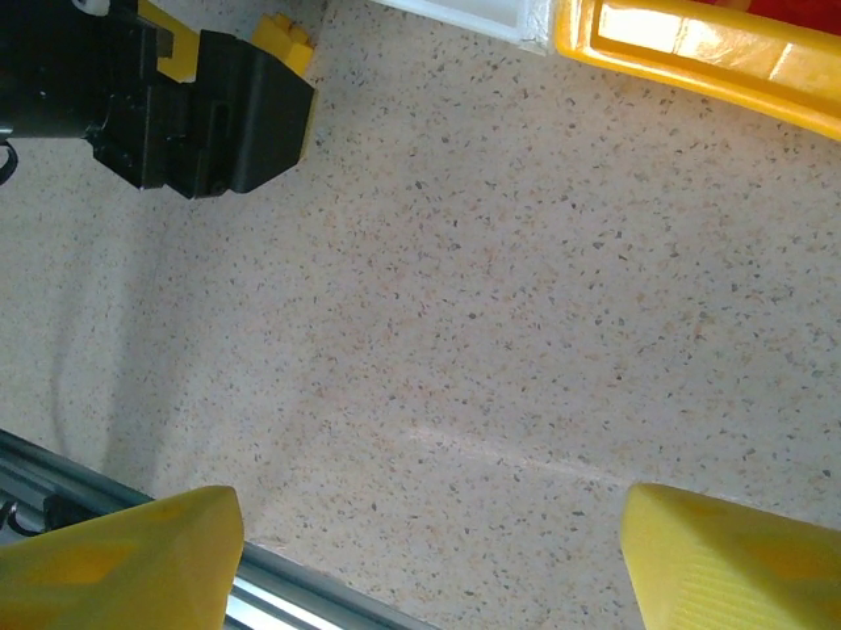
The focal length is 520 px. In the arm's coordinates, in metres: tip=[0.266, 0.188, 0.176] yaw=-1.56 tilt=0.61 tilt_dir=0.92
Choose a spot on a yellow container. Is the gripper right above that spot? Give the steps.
Yellow container: at (778, 68)
Going straight down, the gripper lands at: (601, 361)
Error right in the picture ~ 0.059 m
Error up in the picture ~ 0.105 m
Picture right, in the arm's axes = (cos(yaw), sin(yaw)) = (cos(-1.56), sin(-1.56)) = (0.011, -1.000)
Picture up, in the arm's axes = (-sin(yaw), cos(yaw)) = (1.000, 0.011)
Move = error right * picture right + error up * picture up = 0.059 * (0.011, -1.000) + 0.105 * (1.000, 0.011) = (0.106, -0.058) m
New position = tip + move = (0.266, 0.188) + (0.106, -0.058) = (0.372, 0.130) m
Distance to move = sqrt(0.106**2 + (-0.058)**2) = 0.121 m
Lined up (within 0.02 m)? 0.121 >= 0.02, so no
